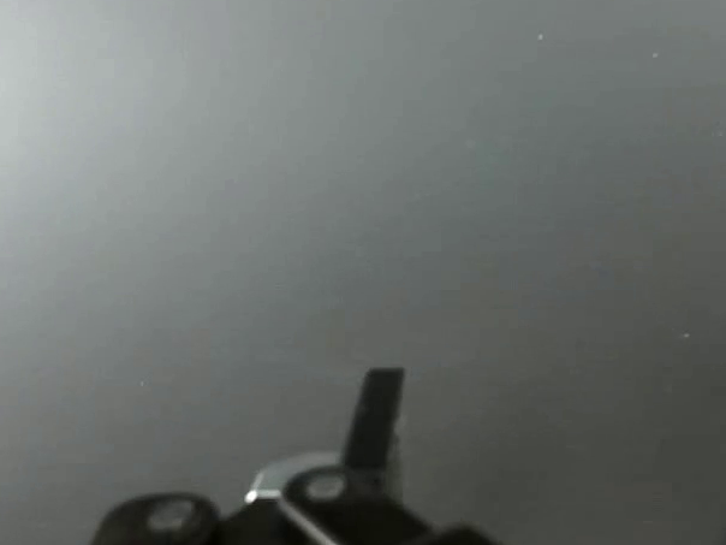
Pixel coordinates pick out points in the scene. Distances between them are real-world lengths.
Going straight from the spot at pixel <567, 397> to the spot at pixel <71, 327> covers 153 mm.
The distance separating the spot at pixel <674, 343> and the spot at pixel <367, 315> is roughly 91 mm.
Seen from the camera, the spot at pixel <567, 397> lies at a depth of 255 mm.
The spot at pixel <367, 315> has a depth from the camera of 264 mm.
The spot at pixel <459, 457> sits 266 mm from the camera.
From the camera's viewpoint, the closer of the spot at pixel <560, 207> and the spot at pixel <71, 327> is the spot at pixel <560, 207>.
